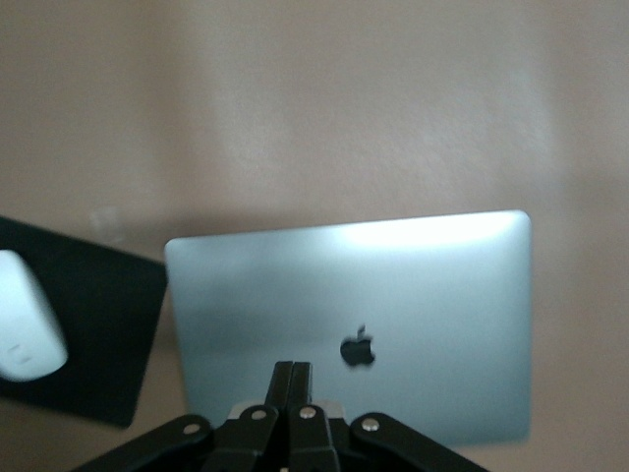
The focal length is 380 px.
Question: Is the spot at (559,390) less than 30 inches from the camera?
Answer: yes

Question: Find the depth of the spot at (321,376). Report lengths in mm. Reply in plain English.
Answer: Along the camera's viewing axis, the spot at (321,376) is 331 millimeters out.

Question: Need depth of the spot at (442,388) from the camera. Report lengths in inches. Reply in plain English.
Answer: From the viewpoint of this photo, the spot at (442,388) is 13.2 inches away.

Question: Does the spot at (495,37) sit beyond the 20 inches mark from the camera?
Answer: no

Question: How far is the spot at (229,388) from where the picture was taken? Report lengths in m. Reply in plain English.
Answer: The camera sees the spot at (229,388) at a depth of 0.333 meters.

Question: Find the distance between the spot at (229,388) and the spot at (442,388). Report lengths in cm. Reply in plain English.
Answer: The spot at (442,388) lies at a distance from the spot at (229,388) of about 18.8 centimeters.

